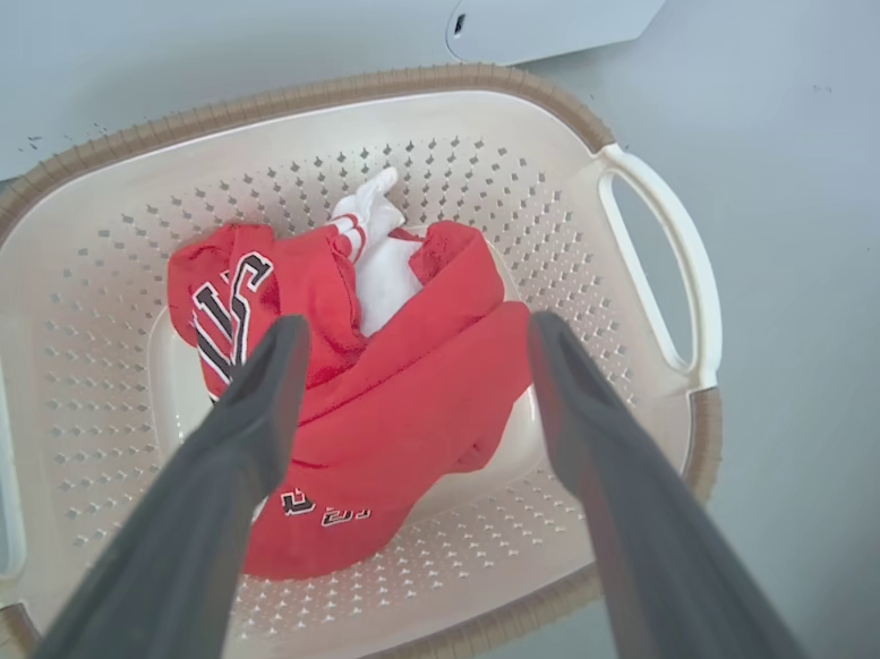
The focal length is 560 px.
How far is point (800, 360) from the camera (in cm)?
41.0
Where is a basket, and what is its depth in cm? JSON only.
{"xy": [83, 357], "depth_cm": 29.8}
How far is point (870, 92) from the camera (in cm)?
47.1
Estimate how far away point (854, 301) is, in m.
0.424
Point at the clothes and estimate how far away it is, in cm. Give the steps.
Position in the image: (399, 401)
Edge pixels: (315, 228), (411, 510)
Apparent size = √((411 − 315)² + (510 − 228)²) = 298 px
Real size ≈ 16.0 cm
Distance from the camera = focal length × real size / apparent size = 560 × 16.0 / 298 = 30.1 cm
